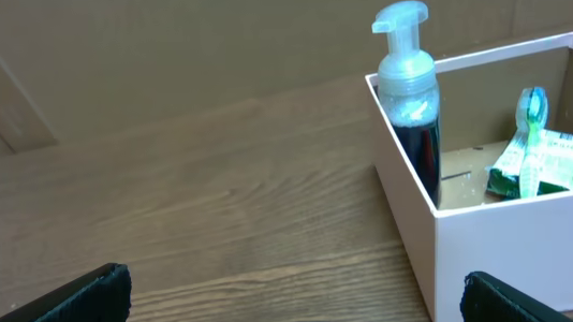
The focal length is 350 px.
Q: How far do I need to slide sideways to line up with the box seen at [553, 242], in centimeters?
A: right: 13.3 centimeters
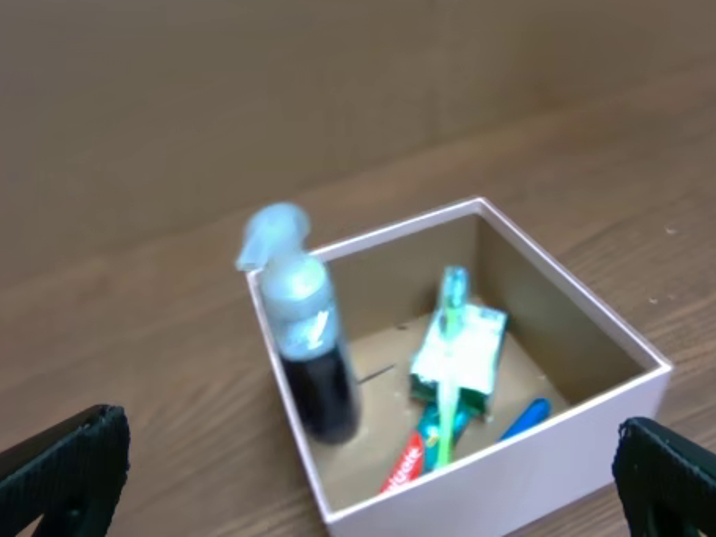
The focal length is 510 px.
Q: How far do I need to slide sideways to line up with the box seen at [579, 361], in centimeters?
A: right: 14.0 centimeters
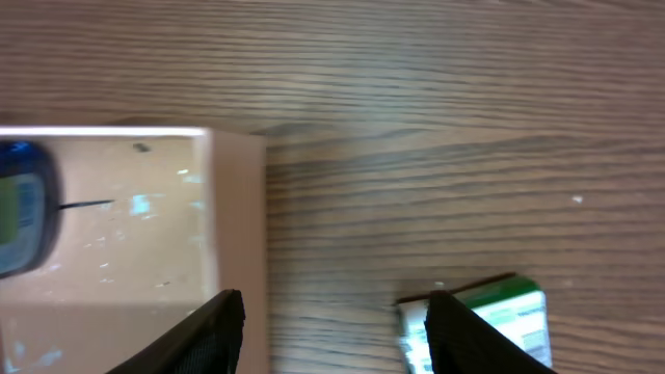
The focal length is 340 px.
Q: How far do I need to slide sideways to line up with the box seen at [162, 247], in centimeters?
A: left: 11.4 centimeters
